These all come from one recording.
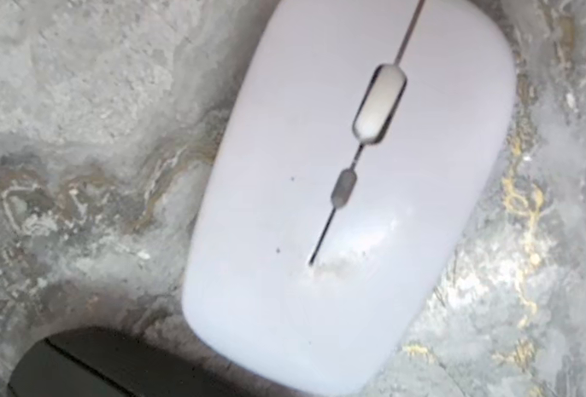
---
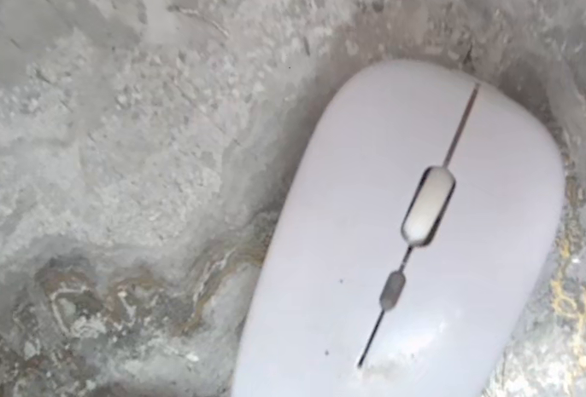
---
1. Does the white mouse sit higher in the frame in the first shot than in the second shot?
Yes.
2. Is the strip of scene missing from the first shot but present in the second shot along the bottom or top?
Top.
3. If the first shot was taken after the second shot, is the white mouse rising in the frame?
Yes.
